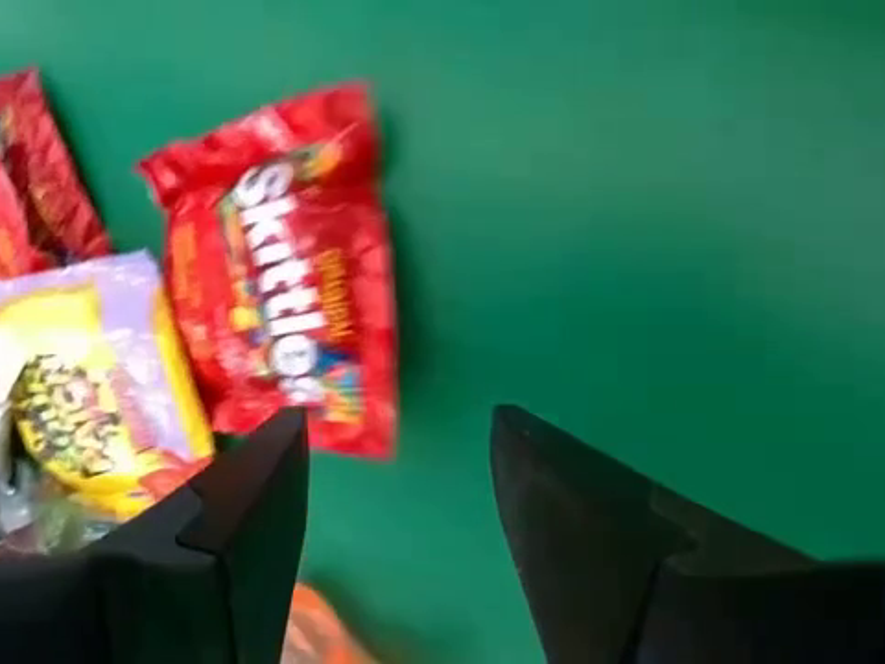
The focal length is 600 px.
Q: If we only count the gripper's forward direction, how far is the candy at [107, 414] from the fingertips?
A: 5.6 cm
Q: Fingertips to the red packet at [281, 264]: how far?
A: 5.6 cm
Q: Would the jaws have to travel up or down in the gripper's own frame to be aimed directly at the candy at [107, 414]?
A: Down
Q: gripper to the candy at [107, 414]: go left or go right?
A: Left
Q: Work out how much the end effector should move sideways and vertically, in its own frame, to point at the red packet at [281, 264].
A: Left 2.8 cm, then up 2.2 cm
